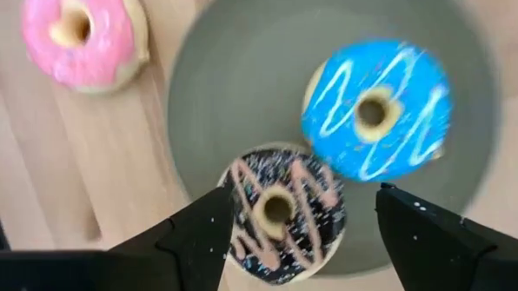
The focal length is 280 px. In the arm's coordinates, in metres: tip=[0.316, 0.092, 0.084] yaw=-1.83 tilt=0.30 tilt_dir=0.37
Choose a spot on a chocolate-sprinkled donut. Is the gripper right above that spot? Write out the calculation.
Chocolate-sprinkled donut: at (287, 193)
Where the gripper would land: (312, 170)
Offset right in the picture: about -0.012 m
Offset up in the picture: about -0.012 m
Picture right, in the arm's axes = (cos(yaw), sin(yaw)) = (cos(-1.83), sin(-1.83)) = (-0.256, -0.967)
Picture up, in the arm's axes = (-sin(yaw), cos(yaw)) = (0.967, -0.256)
Move = offset right * picture right + offset up * picture up = -0.012 * (-0.256, -0.967) + (-0.012) * (0.967, -0.256) = (-0.009, 0.015) m
Target = tip + move = (0.316, 0.092) + (-0.009, 0.015) = (0.307, 0.107) m
Distance to move = sqrt((-0.009)^2 + 0.015^2) = 0.017 m
Lined up (within 0.02 m)? 0.017 < 0.02, so yes
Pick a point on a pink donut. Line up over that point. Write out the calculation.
Pink donut: at (83, 22)
Where the gripper would land: (312, 170)
Offset right in the picture: about -0.153 m
Offset up in the picture: about 0.091 m
Picture right, in the arm's axes = (cos(yaw), sin(yaw)) = (cos(-1.83), sin(-1.83)) = (-0.256, -0.967)
Picture up, in the arm's axes = (-sin(yaw), cos(yaw)) = (0.967, -0.256)
Move = offset right * picture right + offset up * picture up = -0.153 * (-0.256, -0.967) + 0.091 * (0.967, -0.256) = (0.127, 0.125) m
Target = tip + move = (0.316, 0.092) + (0.127, 0.125) = (0.443, 0.217) m
Distance to move = sqrt(0.127^2 + 0.125^2) = 0.178 m
Lined up already (within 0.02 m)? 0.178 >= 0.02, so no
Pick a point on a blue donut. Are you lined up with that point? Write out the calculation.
Blue donut: at (383, 73)
Where the gripper would land: (312, 170)
Offset right in the picture: about 0.036 m
Offset up in the picture: about 0.052 m
Picture right, in the arm's axes = (cos(yaw), sin(yaw)) = (cos(-1.83), sin(-1.83)) = (-0.256, -0.967)
Picture up, in the arm's axes = (-sin(yaw), cos(yaw)) = (0.967, -0.256)
Move = offset right * picture right + offset up * picture up = 0.036 * (-0.256, -0.967) + 0.052 * (0.967, -0.256) = (0.041, -0.048) m
Target = tip + move = (0.316, 0.092) + (0.041, -0.048) = (0.357, 0.044) m
Distance to move = sqrt(0.041^2 + (-0.048)^2) = 0.063 m
Lined up (within 0.02 m)? 0.063 >= 0.02, so no
